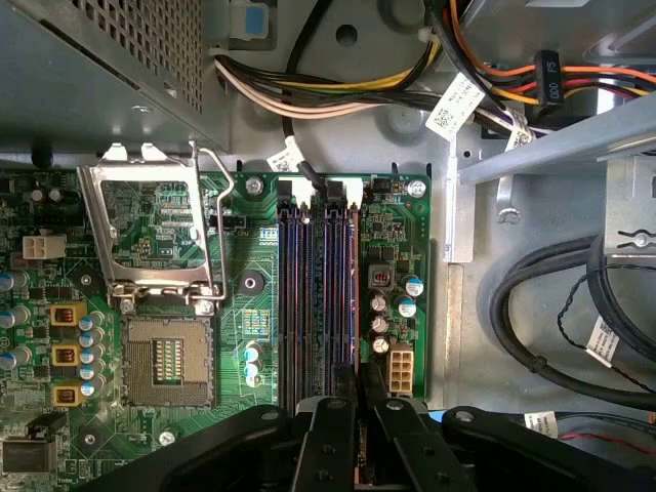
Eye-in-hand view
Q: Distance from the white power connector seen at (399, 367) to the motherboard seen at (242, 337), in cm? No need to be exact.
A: Roughly 7 cm
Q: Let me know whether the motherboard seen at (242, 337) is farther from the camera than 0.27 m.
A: No
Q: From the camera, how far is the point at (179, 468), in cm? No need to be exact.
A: Roughly 8 cm
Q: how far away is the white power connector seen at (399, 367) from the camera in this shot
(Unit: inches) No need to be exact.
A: Roughly 7 in
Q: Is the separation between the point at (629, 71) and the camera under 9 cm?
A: No
